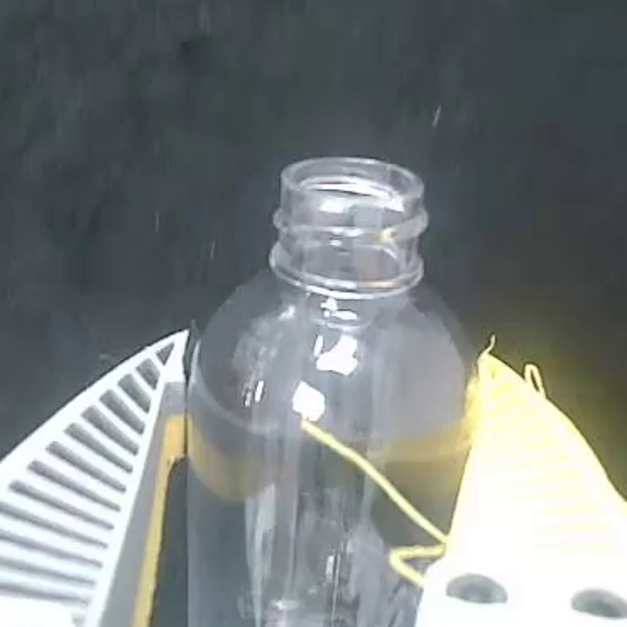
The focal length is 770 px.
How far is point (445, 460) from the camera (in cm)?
10.4
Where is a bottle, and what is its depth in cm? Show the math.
Pixel: (337, 342)
Endpoints: (188, 410), (463, 410)
Apparent span = 463 - 188 = 275 px
Physical span ~ 4.0 cm
Distance from the camera = focal length * physical span / apparent span = 770 * 4.0 / 275 = 11.2 cm
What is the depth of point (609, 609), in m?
0.080
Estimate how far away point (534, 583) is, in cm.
8.0
